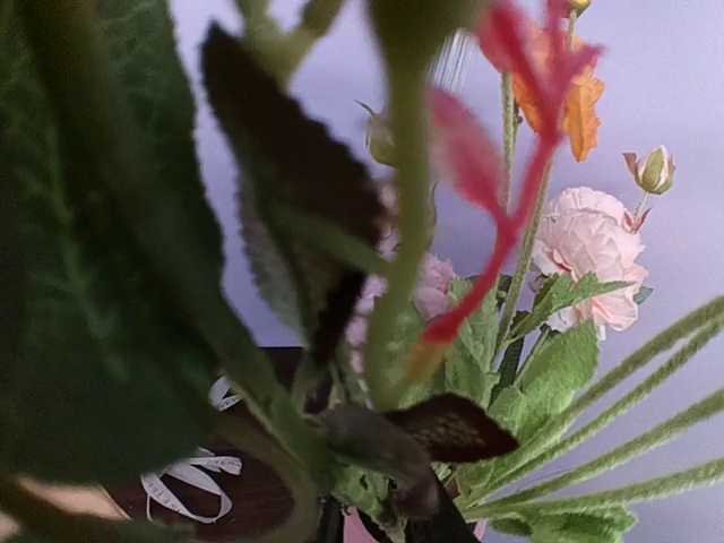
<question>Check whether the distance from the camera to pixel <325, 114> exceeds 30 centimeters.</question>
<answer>yes</answer>
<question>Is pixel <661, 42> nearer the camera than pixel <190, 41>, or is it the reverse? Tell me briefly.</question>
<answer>Pixel <661, 42> is in front.</answer>
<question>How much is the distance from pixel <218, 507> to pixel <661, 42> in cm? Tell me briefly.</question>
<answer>It's about 71.1 centimeters.</answer>
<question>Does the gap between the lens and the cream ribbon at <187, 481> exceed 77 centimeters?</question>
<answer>no</answer>
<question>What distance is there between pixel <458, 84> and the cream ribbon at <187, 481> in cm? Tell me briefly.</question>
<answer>About 63.0 centimeters apart.</answer>
